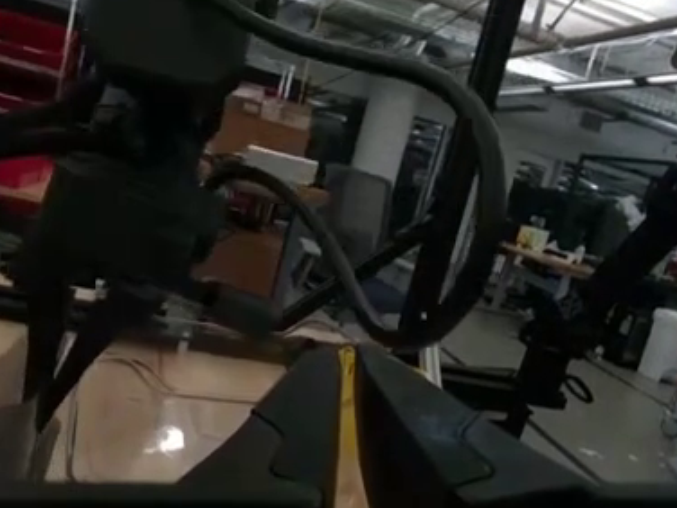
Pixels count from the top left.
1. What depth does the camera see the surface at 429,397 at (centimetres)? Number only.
8.2
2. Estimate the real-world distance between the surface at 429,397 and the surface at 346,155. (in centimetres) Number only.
511.1
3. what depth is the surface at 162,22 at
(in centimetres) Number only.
21.4
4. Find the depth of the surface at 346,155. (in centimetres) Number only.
511.9
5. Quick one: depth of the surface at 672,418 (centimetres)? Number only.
392.0
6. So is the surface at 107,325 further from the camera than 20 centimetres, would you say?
yes
